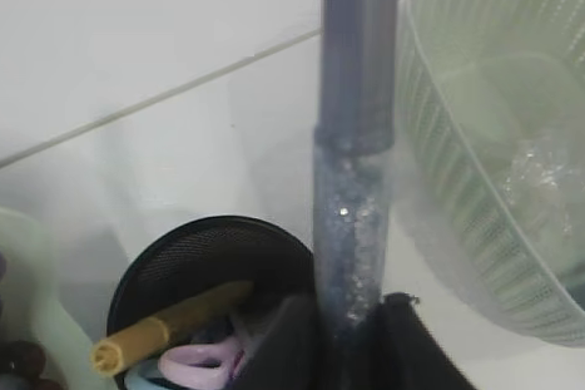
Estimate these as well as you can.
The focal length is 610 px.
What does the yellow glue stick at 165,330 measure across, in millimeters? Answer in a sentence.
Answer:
The yellow glue stick at 165,330 measures 12 millimeters across.
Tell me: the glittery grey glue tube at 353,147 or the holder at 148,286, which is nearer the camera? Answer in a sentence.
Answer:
Of the two, the glittery grey glue tube at 353,147 and the holder at 148,286, the one nearest the camera is the glittery grey glue tube.
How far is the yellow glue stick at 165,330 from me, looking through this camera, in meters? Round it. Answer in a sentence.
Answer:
Looking through the camera, the yellow glue stick at 165,330 is about 0.23 meters away.
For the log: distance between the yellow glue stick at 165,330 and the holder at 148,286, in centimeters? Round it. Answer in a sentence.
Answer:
Between the yellow glue stick at 165,330 and the holder at 148,286, the distance is 2 centimeters.
